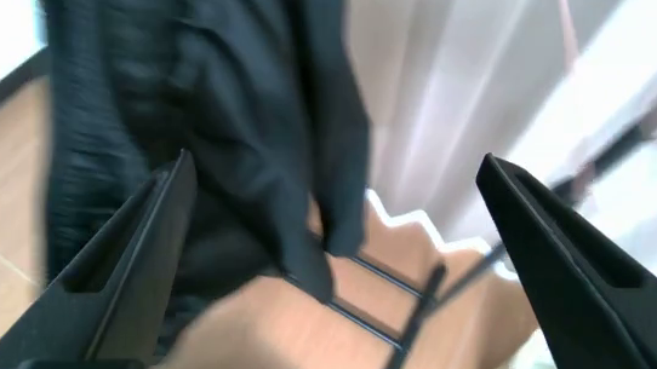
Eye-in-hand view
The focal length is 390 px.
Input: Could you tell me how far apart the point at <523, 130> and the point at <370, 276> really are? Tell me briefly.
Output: They're about 0.594 meters apart.
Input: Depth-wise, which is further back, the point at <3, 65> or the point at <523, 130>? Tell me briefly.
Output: The point at <3, 65> is further away.
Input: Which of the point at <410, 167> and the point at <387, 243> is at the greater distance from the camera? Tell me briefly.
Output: It would be the point at <387, 243>.
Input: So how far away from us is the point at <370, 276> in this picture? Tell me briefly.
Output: Roughly 1.149 meters from the viewpoint.
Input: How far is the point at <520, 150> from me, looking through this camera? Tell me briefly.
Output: Depth: 0.801 meters.
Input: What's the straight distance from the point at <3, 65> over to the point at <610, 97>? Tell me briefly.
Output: I'd say 1.706 meters.
